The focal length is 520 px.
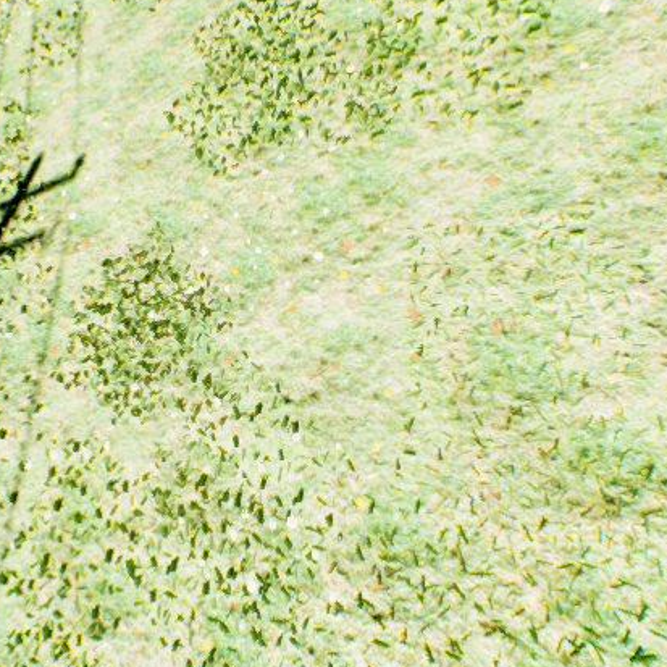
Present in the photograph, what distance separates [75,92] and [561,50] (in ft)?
20.0

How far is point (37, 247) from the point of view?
6.06 m

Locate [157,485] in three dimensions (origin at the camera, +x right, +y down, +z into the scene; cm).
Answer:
(-158, 135, 448)

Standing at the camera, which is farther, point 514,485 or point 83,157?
point 83,157

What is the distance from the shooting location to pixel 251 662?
380 cm

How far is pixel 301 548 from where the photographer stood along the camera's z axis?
387 centimetres

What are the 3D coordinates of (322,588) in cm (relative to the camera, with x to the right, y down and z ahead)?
(-11, 179, 373)

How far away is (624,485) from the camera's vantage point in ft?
11.2

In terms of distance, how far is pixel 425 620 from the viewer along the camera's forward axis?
11.6 feet

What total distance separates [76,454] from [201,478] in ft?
5.14

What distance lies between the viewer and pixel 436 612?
3528mm

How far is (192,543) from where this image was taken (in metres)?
4.19

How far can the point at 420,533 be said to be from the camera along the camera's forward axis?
3.70 m

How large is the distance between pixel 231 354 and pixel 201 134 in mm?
2703

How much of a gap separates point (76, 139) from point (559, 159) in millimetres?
5778

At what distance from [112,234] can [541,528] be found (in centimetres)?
500

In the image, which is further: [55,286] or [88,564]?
[55,286]

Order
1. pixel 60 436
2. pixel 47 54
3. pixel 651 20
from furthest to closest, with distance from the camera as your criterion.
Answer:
pixel 47 54 > pixel 60 436 > pixel 651 20

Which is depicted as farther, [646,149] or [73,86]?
[73,86]

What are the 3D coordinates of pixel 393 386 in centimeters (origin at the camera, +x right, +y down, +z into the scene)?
(43, 40, 406)

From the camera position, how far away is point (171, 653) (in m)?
4.00

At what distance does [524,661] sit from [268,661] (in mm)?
1690

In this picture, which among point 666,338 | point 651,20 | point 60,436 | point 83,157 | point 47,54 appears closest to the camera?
point 666,338
